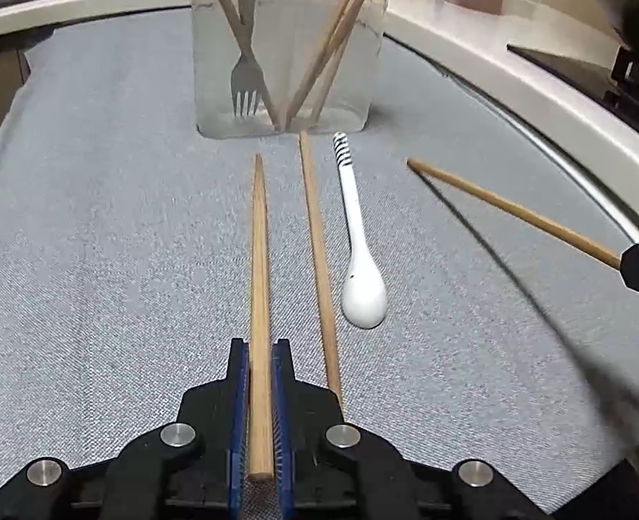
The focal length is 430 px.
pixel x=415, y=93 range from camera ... 0.432 metres.
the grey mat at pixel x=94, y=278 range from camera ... 0.196 metres.
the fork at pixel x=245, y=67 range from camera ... 0.286 metres.
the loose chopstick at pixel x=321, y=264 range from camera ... 0.224 metres.
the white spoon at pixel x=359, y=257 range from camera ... 0.219 metres.
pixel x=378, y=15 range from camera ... 0.290 metres.
